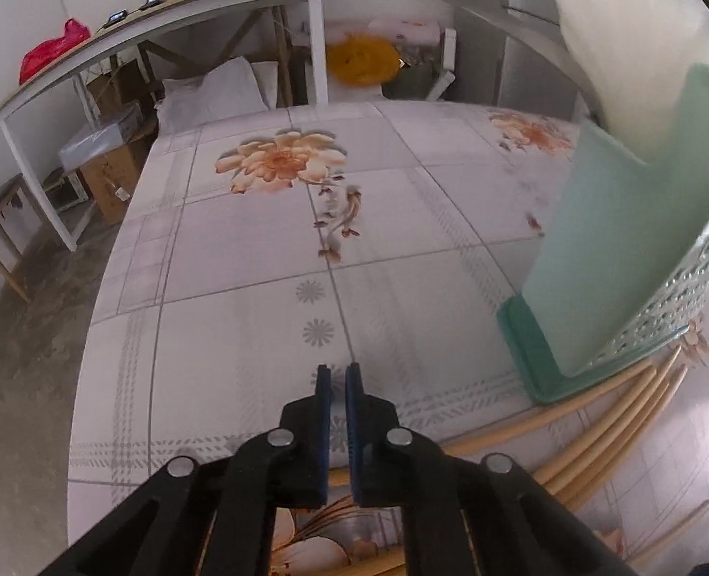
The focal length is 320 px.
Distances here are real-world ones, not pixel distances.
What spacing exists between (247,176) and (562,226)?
0.217 m

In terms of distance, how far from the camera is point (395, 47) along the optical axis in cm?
129.1

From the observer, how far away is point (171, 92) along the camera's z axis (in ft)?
3.107

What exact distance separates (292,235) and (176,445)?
13.0 centimetres

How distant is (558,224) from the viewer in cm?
9.4

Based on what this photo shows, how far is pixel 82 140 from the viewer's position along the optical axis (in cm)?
69.6

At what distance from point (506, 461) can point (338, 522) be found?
0.064 metres

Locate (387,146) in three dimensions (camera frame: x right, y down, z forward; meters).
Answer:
(0.030, -0.123, 0.257)

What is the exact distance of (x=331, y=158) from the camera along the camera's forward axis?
0.800 ft

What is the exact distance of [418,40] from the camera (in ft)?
4.241

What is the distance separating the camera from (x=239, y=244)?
180mm

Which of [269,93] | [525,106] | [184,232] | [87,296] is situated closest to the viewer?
[184,232]

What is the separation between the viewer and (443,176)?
229 millimetres

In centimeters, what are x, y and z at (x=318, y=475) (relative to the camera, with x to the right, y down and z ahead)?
(-0.8, 4.4, 6.5)

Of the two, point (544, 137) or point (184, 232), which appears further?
point (544, 137)

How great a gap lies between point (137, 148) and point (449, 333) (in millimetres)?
1208

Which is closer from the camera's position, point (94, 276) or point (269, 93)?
point (94, 276)

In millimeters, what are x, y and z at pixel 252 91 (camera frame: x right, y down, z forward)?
(-392, -796, 1053)

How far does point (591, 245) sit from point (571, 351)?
4.0 cm

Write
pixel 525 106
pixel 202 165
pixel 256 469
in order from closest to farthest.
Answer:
pixel 256 469, pixel 202 165, pixel 525 106

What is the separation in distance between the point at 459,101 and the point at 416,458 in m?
2.045

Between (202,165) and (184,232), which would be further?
(202,165)

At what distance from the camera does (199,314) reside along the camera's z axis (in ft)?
0.482
